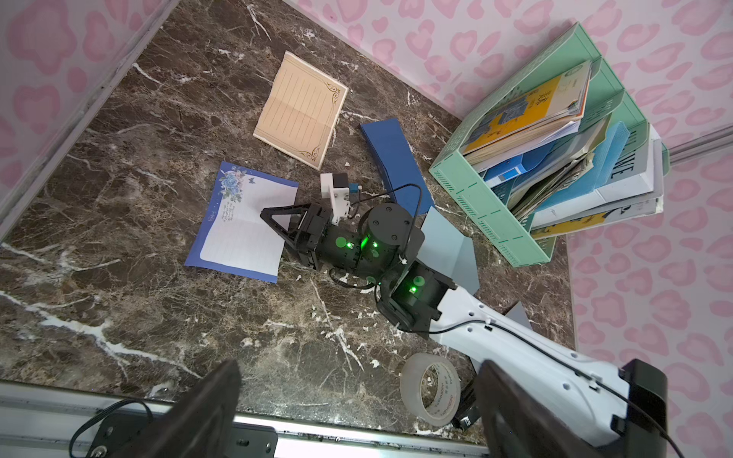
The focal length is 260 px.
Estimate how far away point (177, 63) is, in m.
0.424
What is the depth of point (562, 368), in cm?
25.5
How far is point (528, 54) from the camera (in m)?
0.572
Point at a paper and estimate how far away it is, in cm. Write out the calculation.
Location: (296, 123)
Opposite edges: (269, 97), (335, 123)
Size in pixels = sqrt((335 - 269)**2 + (123 - 97)**2) = 71 px
Real size ~ 13.1 cm
Distance = focal length * real size / size in pixels = 260 * 13.1 / 71 = 48.0 cm
